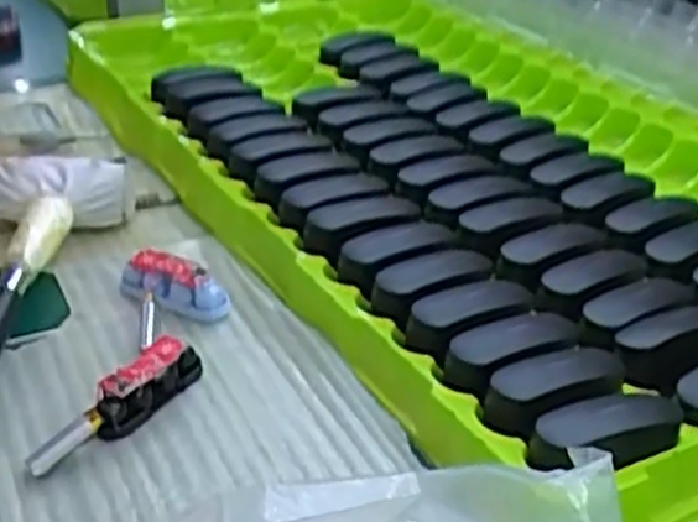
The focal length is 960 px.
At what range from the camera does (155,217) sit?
547mm

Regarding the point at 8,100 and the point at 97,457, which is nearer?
the point at 97,457

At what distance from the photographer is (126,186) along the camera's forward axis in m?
0.54

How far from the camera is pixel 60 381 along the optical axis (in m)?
0.42

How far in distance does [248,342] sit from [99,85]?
0.965ft

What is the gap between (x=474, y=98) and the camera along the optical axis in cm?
65.3

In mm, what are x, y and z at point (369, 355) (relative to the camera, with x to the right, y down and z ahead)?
(9, 43, 430)

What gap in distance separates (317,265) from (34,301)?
0.14m

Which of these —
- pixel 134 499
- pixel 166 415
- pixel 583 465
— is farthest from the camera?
pixel 166 415

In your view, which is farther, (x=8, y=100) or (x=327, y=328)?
(x=8, y=100)

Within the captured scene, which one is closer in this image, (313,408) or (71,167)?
(313,408)

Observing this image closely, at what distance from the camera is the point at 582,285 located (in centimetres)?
45.3

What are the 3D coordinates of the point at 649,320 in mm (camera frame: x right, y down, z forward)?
(134, 27, 426)

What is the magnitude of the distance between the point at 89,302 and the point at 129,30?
1.050ft

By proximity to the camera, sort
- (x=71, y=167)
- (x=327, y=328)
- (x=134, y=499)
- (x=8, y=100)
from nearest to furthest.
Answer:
1. (x=134, y=499)
2. (x=327, y=328)
3. (x=71, y=167)
4. (x=8, y=100)

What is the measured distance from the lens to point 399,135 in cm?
58.8

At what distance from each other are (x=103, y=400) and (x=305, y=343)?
101 millimetres

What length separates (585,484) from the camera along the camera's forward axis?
305 millimetres

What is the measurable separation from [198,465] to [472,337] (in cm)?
12.5

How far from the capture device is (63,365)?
43.7 centimetres

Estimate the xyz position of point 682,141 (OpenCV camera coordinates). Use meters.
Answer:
(0.217, -0.077, 0.626)

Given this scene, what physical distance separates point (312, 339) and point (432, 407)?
86mm

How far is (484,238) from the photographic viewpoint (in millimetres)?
483
